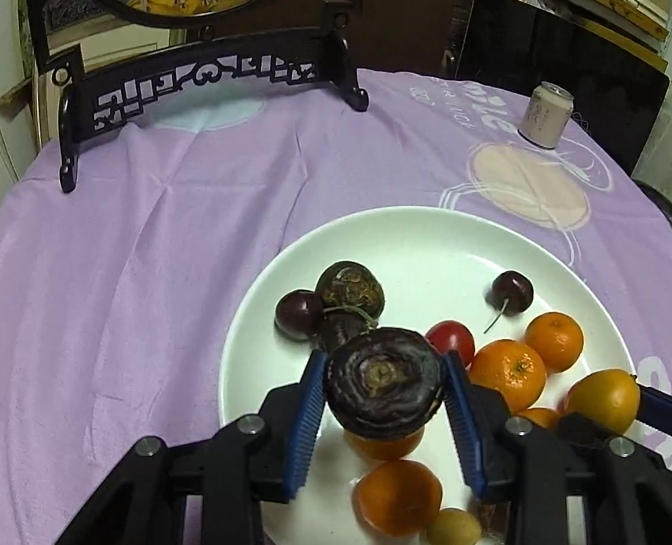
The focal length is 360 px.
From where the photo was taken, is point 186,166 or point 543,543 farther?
point 186,166

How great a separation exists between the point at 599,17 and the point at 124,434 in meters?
1.675

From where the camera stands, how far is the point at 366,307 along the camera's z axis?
0.199 metres

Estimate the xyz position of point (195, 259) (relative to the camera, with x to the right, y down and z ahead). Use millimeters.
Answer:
(-103, -9, 245)

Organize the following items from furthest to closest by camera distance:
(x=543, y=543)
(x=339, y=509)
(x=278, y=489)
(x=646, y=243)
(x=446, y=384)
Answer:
(x=646, y=243) > (x=339, y=509) > (x=446, y=384) > (x=278, y=489) > (x=543, y=543)

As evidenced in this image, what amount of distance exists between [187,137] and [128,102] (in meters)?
0.096

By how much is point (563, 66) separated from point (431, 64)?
473 millimetres

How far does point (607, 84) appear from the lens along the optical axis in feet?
2.916

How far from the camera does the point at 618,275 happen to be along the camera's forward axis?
26.9cm

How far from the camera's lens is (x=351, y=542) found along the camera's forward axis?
13.1 cm

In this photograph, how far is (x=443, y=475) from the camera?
0.159m

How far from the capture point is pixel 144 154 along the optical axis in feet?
1.041

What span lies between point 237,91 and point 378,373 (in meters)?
0.426

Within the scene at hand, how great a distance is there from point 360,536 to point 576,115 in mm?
1414

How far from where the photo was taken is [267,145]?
1.152ft

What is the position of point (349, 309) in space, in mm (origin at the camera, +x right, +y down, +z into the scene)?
(7, 20, 191)

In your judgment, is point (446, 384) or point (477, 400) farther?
point (446, 384)

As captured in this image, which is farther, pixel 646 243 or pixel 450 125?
pixel 450 125

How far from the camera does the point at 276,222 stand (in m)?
0.268

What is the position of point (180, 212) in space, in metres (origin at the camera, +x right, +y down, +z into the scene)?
(-0.132, -0.049, 0.275)

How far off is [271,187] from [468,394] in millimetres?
256

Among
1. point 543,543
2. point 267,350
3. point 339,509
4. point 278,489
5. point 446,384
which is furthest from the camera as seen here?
point 267,350

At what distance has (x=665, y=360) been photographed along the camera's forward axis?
20.5 centimetres
